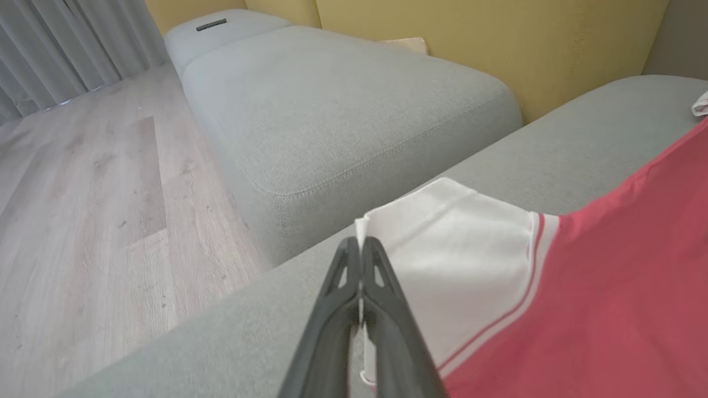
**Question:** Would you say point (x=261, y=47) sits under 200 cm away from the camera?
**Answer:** yep

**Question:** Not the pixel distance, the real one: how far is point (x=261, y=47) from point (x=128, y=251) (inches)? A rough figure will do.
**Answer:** 30 in

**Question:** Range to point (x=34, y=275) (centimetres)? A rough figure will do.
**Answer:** 96 cm

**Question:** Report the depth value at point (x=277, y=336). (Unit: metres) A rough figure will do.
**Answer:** 0.25 m

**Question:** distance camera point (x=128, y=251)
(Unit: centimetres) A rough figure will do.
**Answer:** 96 cm

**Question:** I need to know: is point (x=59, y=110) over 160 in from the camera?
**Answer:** nope

